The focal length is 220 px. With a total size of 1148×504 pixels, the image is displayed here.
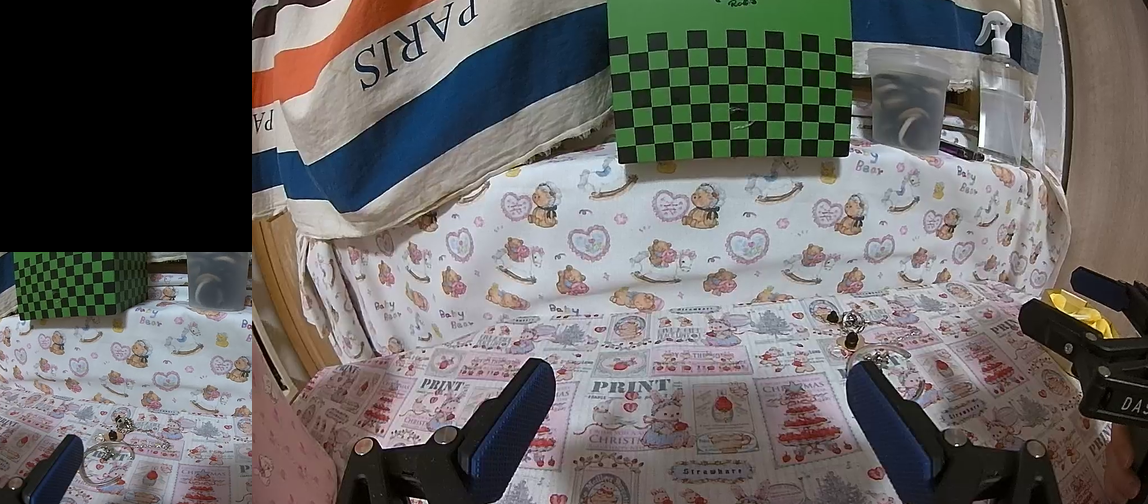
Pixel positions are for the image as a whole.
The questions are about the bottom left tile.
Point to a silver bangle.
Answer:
[107,465]

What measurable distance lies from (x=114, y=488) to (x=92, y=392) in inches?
7.08

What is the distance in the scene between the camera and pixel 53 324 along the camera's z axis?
0.310 m

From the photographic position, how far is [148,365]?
281 millimetres

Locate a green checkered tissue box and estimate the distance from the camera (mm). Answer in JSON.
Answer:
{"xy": [82, 276], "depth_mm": 238}

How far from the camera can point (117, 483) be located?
0.195 m

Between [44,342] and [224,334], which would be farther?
[44,342]

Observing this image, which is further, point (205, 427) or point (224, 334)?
point (205, 427)

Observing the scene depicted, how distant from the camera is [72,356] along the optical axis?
31.9 centimetres

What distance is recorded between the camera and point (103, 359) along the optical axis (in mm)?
301

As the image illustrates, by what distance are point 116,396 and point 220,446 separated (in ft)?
0.553

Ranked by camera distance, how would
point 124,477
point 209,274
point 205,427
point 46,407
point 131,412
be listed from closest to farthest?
1. point 124,477
2. point 209,274
3. point 205,427
4. point 131,412
5. point 46,407

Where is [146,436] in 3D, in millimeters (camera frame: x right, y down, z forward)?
(23, 71, 258)

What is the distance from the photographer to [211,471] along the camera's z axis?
0.192 m

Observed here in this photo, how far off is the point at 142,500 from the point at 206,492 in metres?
0.059

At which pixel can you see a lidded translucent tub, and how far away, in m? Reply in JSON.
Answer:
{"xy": [216, 272], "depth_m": 0.220}

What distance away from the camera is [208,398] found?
27.4 cm

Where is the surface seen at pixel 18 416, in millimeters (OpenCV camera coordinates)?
(-172, 60, 310)

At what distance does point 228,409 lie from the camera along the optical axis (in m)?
0.270

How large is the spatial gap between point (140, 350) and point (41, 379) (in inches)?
7.68
